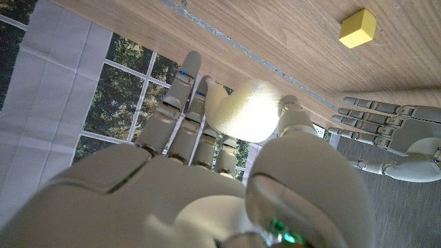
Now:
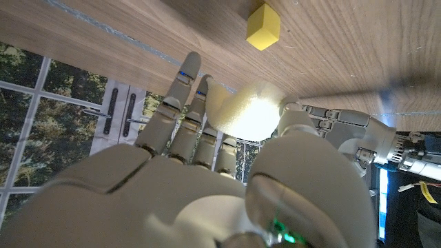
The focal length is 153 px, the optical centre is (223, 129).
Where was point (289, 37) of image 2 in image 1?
[380, 36]
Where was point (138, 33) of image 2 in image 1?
[237, 34]
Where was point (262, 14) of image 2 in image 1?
[360, 18]
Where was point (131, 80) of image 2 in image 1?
[207, 72]
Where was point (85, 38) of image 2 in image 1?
[192, 38]
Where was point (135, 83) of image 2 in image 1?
[209, 74]
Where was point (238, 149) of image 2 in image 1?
hidden
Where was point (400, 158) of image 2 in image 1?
out of view
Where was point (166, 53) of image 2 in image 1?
[251, 49]
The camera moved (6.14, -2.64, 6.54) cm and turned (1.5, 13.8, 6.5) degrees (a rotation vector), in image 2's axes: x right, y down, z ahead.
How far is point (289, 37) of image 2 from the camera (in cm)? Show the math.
Match in image 1: (380, 36)
Lens distortion: small, but non-square pixels can throw off triangulation
Depth by eye: about 18.8 cm
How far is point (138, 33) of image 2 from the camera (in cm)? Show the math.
Match in image 1: (237, 34)
Lens distortion: small, but non-square pixels can throw off triangulation
Depth by eye: about 22.3 cm
